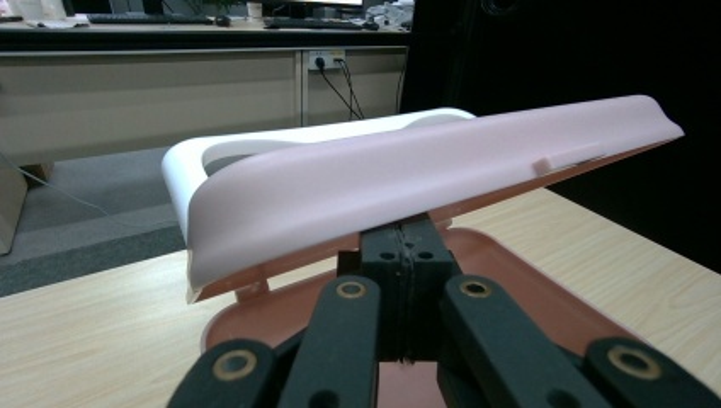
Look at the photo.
depth of the surface at [56, 242] relative to the surface at [630, 187], how much more
(A) 167.2 cm (B) 82.7 cm (C) 40.9 cm
C

Looking at this photo, what's the depth of the surface at [543, 254]?
(A) 70.4 cm (B) 103.1 cm (C) 48.1 cm (D) 32.8 cm
C

Please give distance of the surface at [56, 242] from the surface at [148, 24].
(A) 165.4 cm (B) 88.8 cm
B

Estimate the camera's range to the surface at [279, 311].
(A) 13.8 cm (B) 23.9 cm (C) 41.5 cm
B

I'd like the distance from the camera to the surface at [308, 170].
(A) 9.3 cm (B) 16.6 cm
A

What's the distance to the surface at [109, 330] from the camera position?
(A) 9.1 cm (B) 33.9 cm (C) 17.6 cm
B

